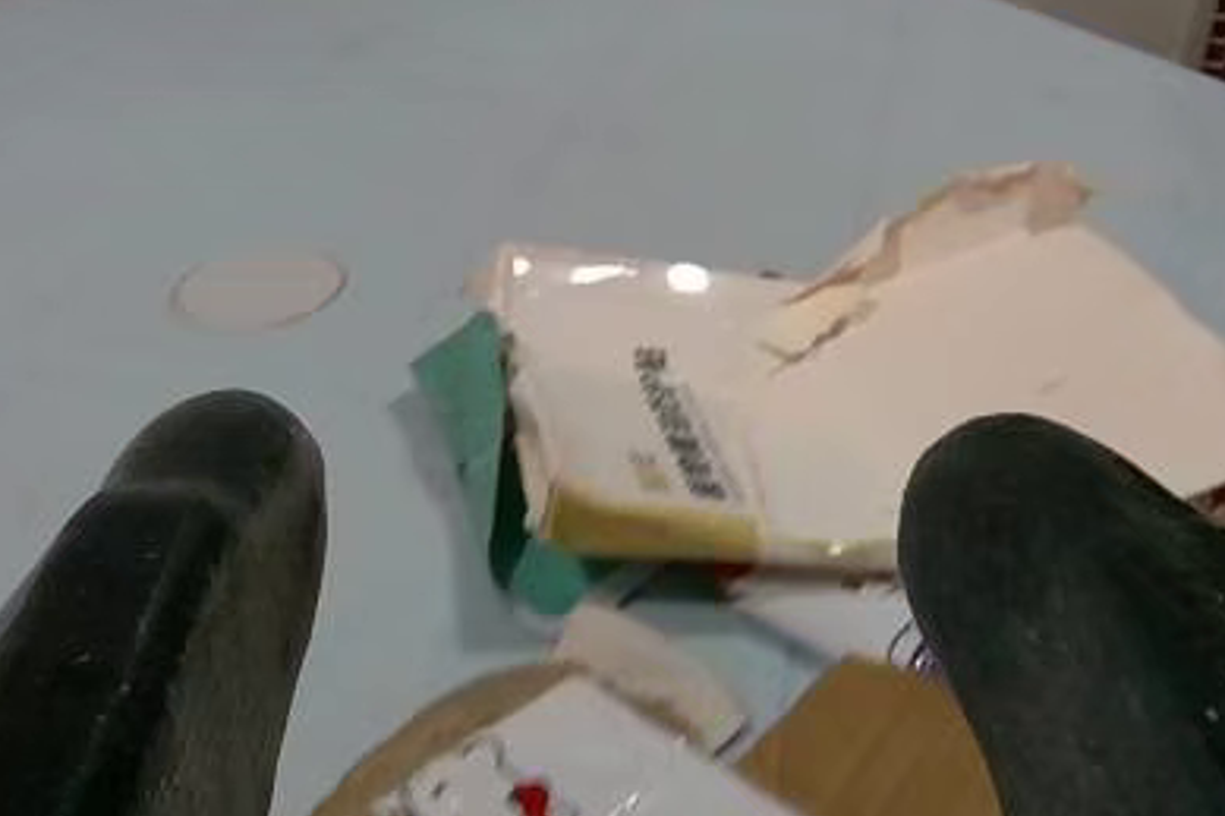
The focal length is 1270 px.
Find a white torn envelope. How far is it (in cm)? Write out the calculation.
Location: (706, 417)
Edge pixels: (516, 437), (1200, 327)
Size in the image = sqrt((1200 - 516)^2 + (437 - 327)^2) = 693 px
Actual size: about 15.4 cm
Distance from the camera = focal length * actual size / size in the image = 1270 * 15.4 / 693 = 28.2 cm
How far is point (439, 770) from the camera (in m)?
0.206
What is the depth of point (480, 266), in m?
0.374
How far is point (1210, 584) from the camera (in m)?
0.072
